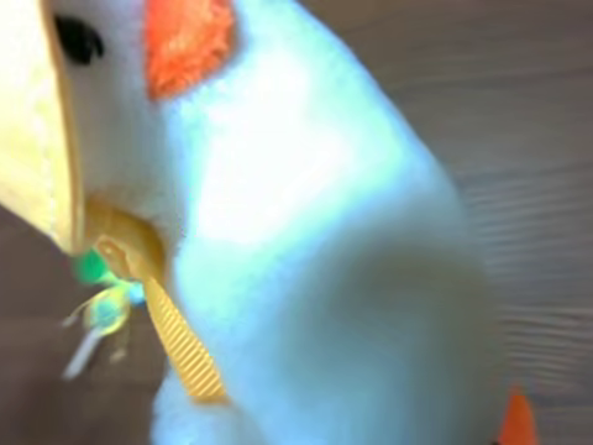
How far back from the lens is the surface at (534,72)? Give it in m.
0.355 meters from the camera.
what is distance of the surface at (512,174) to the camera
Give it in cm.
34.8 centimeters or so.
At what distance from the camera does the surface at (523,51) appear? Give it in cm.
That's 36.1 centimeters.
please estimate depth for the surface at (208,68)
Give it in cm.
Estimated at 6.9 centimeters.
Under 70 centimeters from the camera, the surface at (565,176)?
Yes.
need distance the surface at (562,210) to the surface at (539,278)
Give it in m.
Looks like 0.062 meters.
